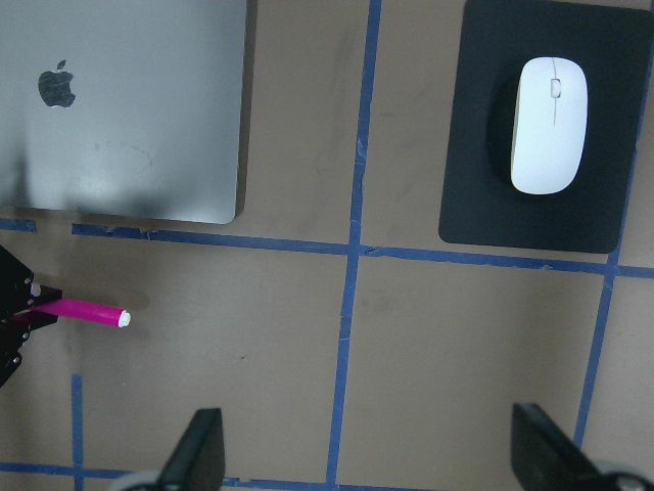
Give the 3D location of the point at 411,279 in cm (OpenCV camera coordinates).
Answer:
(7.5, 3.1, 43.3)

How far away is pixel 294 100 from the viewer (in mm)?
404

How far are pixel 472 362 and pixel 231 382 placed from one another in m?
0.228

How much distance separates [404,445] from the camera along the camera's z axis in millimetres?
462

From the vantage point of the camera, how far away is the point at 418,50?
0.399m

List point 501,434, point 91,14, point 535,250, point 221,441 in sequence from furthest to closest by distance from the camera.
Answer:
point 501,434 > point 535,250 > point 91,14 > point 221,441

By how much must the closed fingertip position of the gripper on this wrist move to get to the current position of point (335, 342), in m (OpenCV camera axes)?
(-0.006, 0.032, 0.282)

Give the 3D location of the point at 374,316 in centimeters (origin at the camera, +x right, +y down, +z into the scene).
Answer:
(4.2, 6.6, 43.9)

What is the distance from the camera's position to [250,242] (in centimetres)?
42.4

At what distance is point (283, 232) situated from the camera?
0.424 metres

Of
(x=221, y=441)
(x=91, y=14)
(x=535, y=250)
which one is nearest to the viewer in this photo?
(x=221, y=441)

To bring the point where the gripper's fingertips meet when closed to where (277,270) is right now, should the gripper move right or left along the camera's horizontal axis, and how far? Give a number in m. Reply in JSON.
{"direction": "left", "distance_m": 0.058}

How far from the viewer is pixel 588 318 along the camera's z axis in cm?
44.3

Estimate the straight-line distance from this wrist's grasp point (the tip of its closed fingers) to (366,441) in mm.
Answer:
329

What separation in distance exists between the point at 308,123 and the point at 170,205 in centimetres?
13.8

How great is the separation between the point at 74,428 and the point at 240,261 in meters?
0.231

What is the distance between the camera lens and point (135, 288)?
16.94 inches

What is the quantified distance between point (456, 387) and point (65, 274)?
37.5cm

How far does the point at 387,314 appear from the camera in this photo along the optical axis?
43.8 centimetres

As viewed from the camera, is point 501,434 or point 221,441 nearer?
point 221,441

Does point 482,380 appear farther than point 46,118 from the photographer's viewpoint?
Yes

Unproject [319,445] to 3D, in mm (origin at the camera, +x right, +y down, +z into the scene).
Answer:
(-10, 194, 460)

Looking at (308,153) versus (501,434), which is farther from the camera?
(501,434)

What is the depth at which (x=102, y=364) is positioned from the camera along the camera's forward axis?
44.3 centimetres

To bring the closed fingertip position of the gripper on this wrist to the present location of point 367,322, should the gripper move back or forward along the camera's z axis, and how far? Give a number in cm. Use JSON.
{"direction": "forward", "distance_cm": 27.9}

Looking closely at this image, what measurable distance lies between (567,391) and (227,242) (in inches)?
13.82

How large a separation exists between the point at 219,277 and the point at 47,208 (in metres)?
0.157
